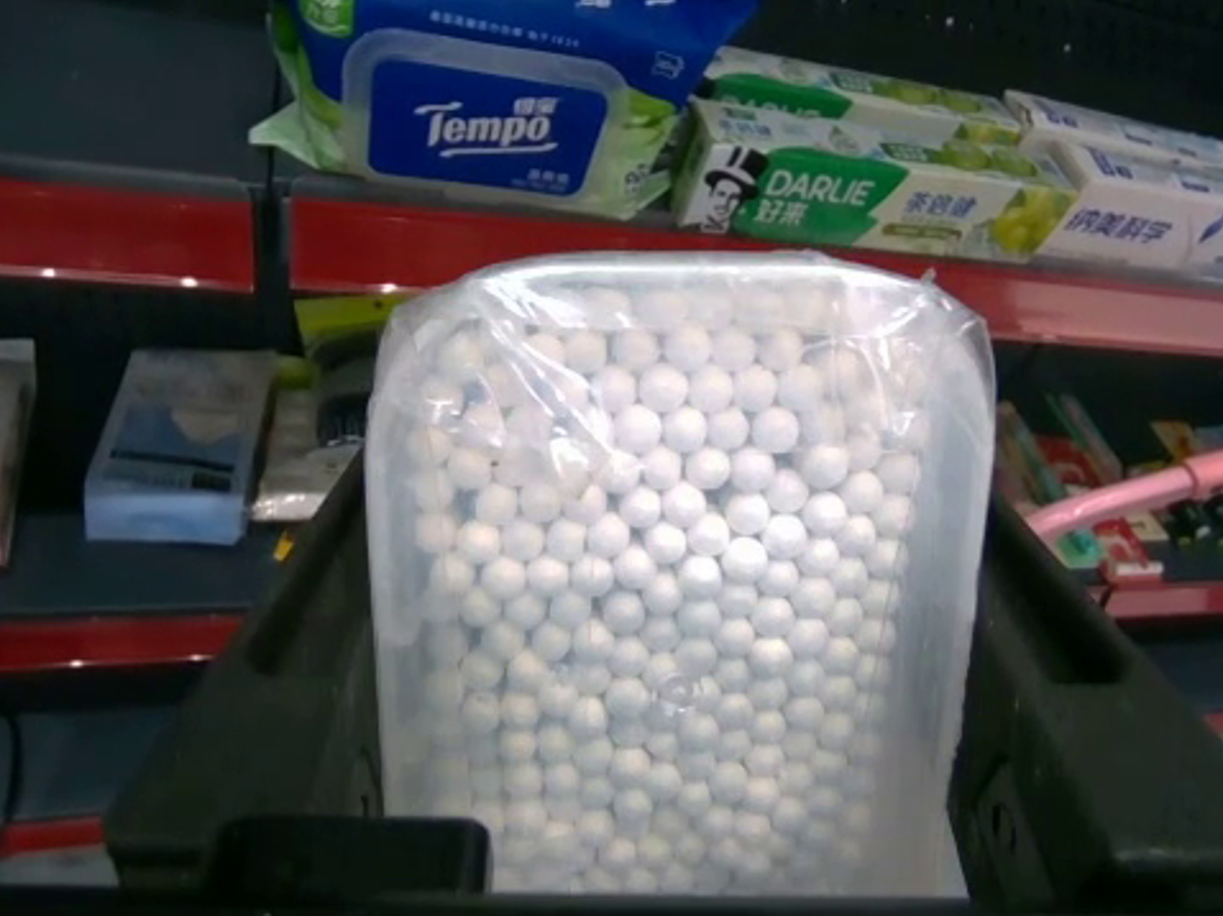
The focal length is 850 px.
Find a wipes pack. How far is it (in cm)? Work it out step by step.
Position in the image: (492, 98)
Endpoints: (300, 107), (681, 107)
Apparent span = 681 − 300 = 381 px
Physical span ≈ 16.1 cm
Distance from the camera = focal length × physical span ÷ apparent span = 850 × 16.1 ÷ 381 = 35.9 cm
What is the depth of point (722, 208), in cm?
41.6
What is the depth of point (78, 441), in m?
0.739
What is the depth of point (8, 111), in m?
0.367
